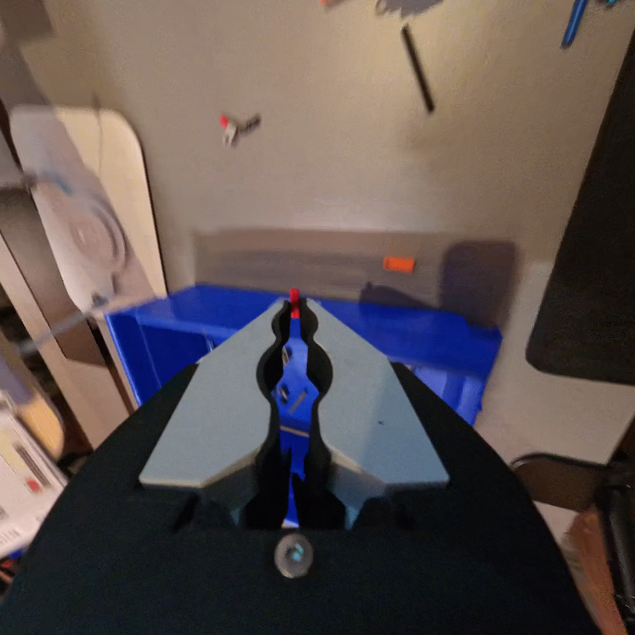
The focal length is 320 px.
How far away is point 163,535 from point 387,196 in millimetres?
245

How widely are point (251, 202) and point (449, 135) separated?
156mm

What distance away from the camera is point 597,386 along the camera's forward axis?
0.258 meters

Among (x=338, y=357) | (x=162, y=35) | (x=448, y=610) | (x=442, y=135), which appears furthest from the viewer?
(x=162, y=35)

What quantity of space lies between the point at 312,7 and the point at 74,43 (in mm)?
209

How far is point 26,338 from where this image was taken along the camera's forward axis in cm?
201.5

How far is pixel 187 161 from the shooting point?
0.918 ft

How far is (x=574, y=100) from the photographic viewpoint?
0.196 m

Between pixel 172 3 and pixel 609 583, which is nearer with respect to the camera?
pixel 172 3

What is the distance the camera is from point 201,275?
1.083ft

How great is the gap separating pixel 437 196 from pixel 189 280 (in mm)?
250

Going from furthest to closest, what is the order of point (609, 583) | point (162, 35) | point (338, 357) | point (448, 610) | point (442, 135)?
point (609, 583), point (162, 35), point (442, 135), point (338, 357), point (448, 610)

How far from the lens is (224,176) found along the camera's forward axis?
276mm

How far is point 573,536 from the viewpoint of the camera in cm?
56.4

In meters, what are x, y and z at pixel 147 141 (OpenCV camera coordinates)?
(-0.153, -0.157, 0.283)

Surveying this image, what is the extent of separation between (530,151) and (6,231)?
0.571m

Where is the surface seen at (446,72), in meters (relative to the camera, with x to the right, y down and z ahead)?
(0.077, -0.147, 0.207)

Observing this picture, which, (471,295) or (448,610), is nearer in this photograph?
(448,610)

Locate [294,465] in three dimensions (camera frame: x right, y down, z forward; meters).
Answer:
(-0.027, 0.167, 0.344)

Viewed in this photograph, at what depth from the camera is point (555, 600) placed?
48 mm

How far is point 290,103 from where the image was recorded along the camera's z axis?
238 millimetres

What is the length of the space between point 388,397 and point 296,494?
6.3 cm
